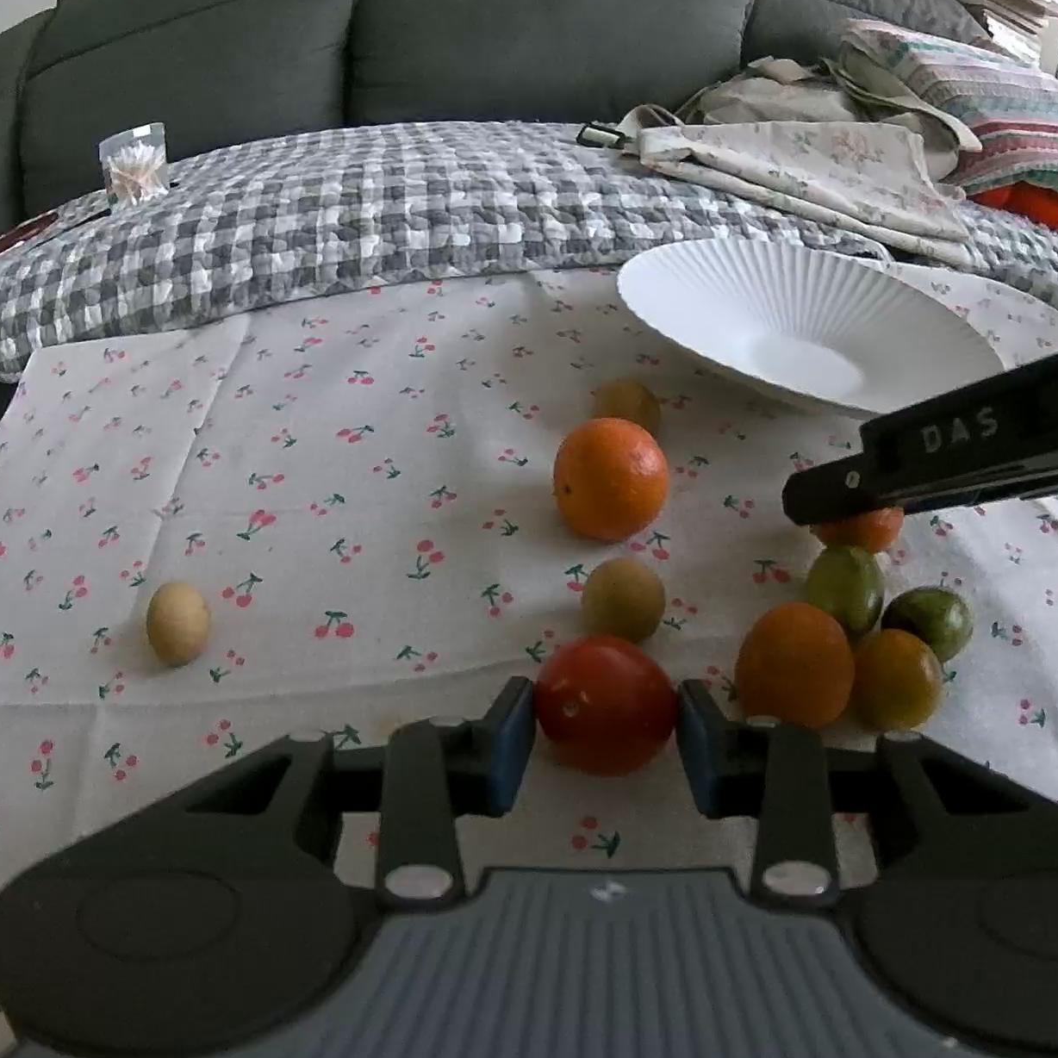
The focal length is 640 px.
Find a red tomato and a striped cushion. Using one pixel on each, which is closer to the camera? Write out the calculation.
Red tomato: at (603, 700), depth ≈ 13.5 cm
Striped cushion: at (1038, 132), depth ≈ 50.6 cm
Compare the depths: 13.5 < 50.6
Closer to the camera: red tomato
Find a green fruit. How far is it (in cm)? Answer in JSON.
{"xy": [933, 614], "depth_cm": 18.3}
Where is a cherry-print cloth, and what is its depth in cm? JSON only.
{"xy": [339, 466], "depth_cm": 25.9}
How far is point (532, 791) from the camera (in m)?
0.161
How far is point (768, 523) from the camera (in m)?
0.245
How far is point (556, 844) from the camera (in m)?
0.150
